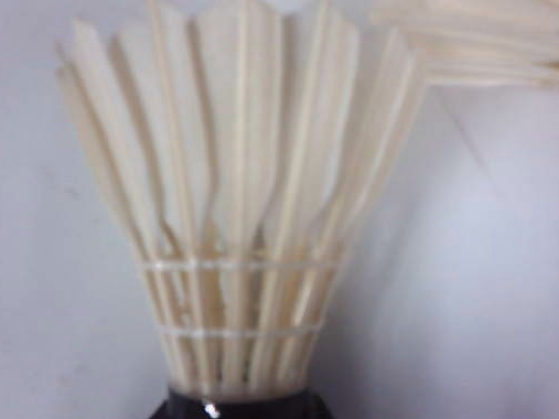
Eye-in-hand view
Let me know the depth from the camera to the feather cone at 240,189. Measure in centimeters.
7.4cm
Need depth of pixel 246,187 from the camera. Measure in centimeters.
7.4cm
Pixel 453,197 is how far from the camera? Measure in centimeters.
11.4cm
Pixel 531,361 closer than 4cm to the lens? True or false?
false
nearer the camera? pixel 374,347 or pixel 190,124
pixel 190,124
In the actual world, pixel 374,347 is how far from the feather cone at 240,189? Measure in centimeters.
5.4cm
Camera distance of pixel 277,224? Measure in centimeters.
7.6cm
